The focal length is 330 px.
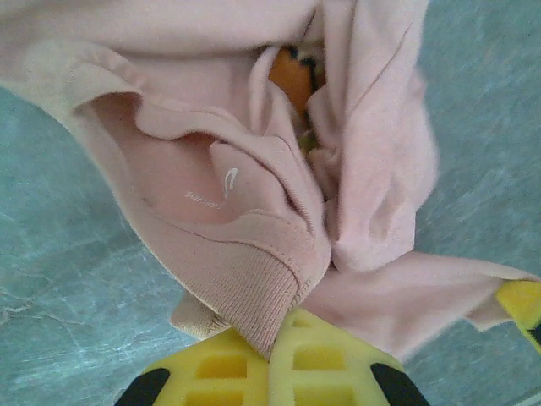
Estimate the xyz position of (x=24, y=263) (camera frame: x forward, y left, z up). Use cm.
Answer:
(20.9, 15.4, -3.8)

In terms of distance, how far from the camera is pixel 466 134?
0.357m

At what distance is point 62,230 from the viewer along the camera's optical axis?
21.6 centimetres

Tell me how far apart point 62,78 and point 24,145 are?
5.2cm

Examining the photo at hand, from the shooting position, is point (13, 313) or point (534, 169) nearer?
point (13, 313)

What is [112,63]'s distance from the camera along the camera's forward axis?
20.2cm

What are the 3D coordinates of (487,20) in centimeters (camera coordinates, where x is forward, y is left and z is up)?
(35.2, -23.6, 19.5)

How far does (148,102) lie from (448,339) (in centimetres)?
39.9

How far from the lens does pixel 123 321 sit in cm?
23.7

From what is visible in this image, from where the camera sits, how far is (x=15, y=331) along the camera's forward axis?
8.32 inches

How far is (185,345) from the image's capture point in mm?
257

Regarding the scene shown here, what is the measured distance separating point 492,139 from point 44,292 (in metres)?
0.452

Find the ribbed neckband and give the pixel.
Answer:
(253, 292)

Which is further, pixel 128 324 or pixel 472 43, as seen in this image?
pixel 472 43

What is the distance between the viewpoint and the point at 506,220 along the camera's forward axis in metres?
0.402

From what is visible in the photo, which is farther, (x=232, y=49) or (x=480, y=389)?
(x=480, y=389)

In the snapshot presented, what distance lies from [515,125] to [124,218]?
436 millimetres

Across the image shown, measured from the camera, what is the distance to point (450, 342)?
15.08 inches
